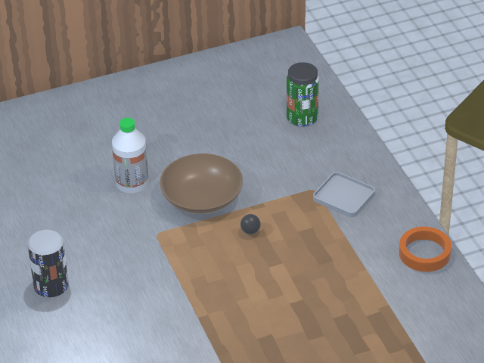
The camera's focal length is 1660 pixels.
| the jar at pixel (302, 94) → the tray at pixel (343, 194) length | 0.8 feet. |
| distance from camera to the jar at pixel (302, 94) | 11.2 feet. |
| distance from the bowl at pixel (201, 183) to the ball at pixel (250, 224) | 0.6 feet. |
| depth of the bowl at pixel (201, 183) | 11.0 feet. |
| range to the tray at pixel (343, 194) | 10.9 feet. |
